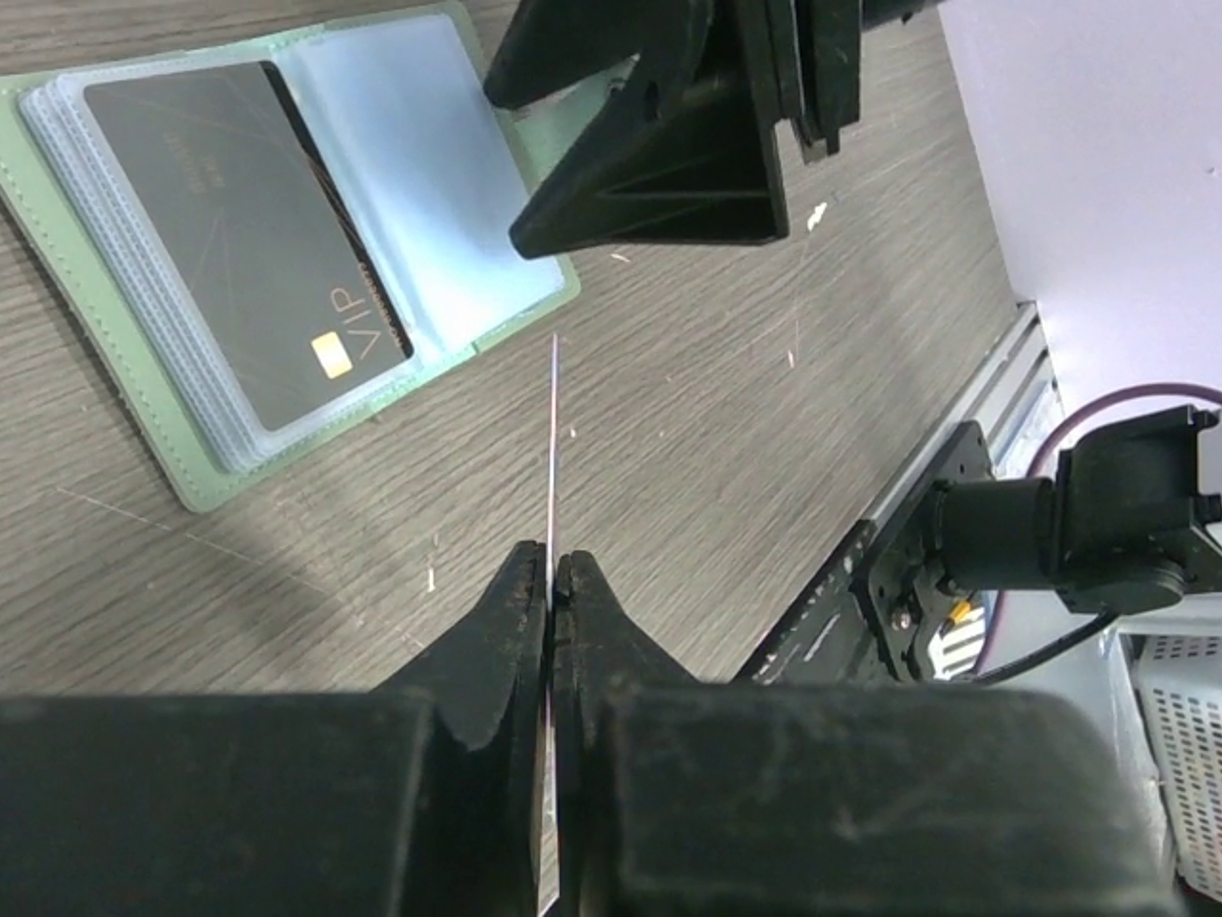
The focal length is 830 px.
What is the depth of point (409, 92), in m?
0.250
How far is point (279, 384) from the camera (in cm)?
20.5
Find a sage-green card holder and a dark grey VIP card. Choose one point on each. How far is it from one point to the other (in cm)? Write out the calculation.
Sage-green card holder: pixel (209, 463), depth: about 20.2 cm
Dark grey VIP card: pixel (205, 132), depth: about 20.5 cm
Gap in the image plane: about 8.3 cm
Depth gap = 20.5 - 20.2 = 0.3 cm
Straight-line distance = sqrt(gap in the image plane^2 + depth gap^2) = sqrt(8.3^2 + 0.3^2) = 8.3 cm
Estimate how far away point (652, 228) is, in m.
0.242
